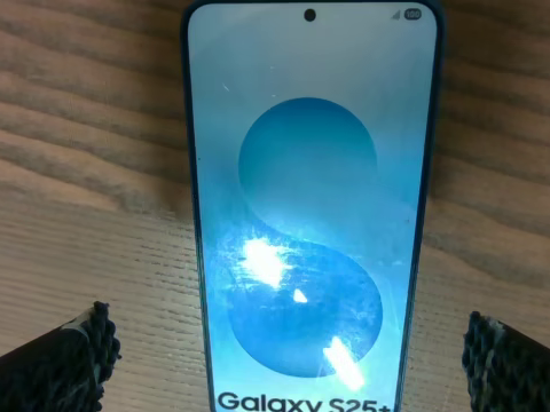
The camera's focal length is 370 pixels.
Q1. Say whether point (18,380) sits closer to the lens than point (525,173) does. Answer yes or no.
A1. yes

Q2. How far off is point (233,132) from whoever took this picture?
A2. 11.5 centimeters

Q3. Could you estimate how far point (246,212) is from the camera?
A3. 12.3 centimeters

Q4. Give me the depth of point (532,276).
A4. 13.1 centimeters

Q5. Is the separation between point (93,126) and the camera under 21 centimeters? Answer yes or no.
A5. yes

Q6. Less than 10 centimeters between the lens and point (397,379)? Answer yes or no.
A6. no

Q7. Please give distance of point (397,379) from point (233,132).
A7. 10.8 centimeters

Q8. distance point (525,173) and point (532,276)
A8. 4.0 centimeters

